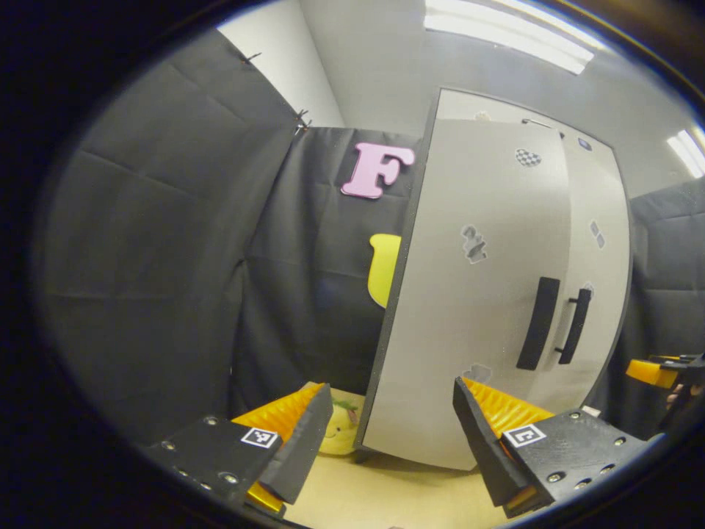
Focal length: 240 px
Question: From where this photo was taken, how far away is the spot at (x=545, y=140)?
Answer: 29.1 cm.

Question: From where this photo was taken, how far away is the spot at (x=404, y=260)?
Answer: 39.3 cm.

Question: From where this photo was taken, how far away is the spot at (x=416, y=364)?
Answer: 35.5 cm.

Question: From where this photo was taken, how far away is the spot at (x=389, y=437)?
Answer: 36.4 cm.

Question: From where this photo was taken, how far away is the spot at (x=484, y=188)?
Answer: 34.0 cm.

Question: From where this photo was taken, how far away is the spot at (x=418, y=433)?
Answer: 34.4 cm.

